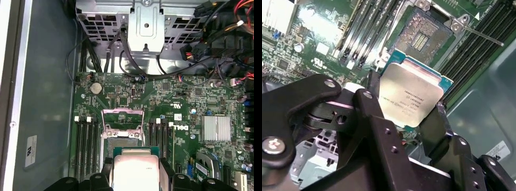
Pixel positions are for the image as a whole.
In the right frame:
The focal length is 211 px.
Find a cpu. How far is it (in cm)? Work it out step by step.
Position in the image: (415, 90)
Edge pixels: (380, 77), (433, 107)
Span in the image = sqrt((433 - 380)**2 + (107 - 77)**2) = 61 px
Physical span ~ 4.3 cm
Depth = focal length * physical span / span in the image = 211 * 4.3 / 61 = 14.9 cm
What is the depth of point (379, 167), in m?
0.07
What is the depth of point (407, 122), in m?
0.16
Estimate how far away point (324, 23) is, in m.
0.24
